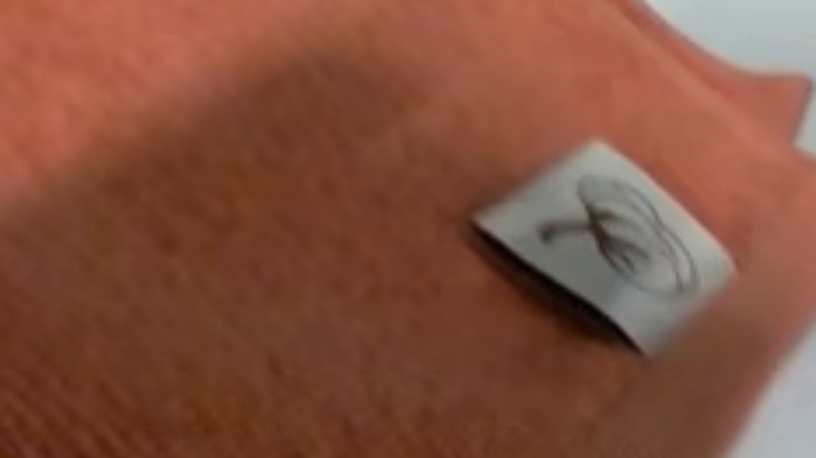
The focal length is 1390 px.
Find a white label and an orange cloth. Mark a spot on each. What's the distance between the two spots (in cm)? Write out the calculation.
White label: at (593, 225), depth ≈ 24.4 cm
Orange cloth: at (218, 50), depth ≈ 22.2 cm
Offset in the image plane ≈ 6.8 cm
Depth offset = 24.4 − 22.2 = 2.2 cm
Straight-line distance = √(offset in the image plane² + depth offset²) = √(6.8² + 2.2²) = 7.1 cm
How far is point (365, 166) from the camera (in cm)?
22.1
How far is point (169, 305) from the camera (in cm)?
18.6
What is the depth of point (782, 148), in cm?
29.3
